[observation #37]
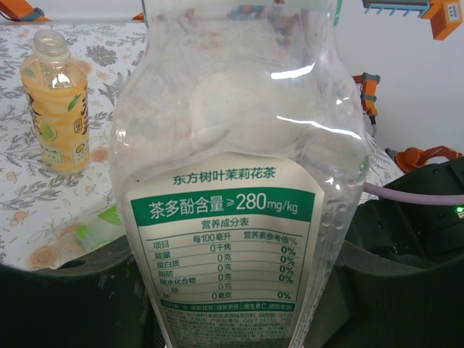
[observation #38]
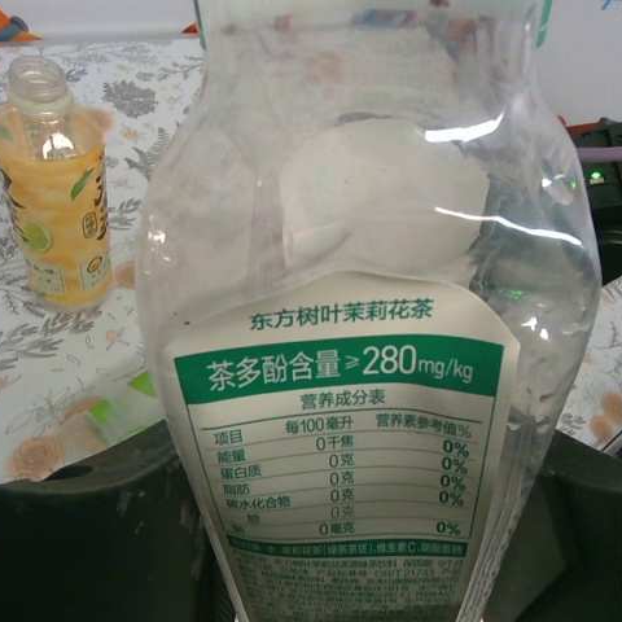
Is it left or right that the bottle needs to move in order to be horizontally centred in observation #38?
Right.

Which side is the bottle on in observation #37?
Left.

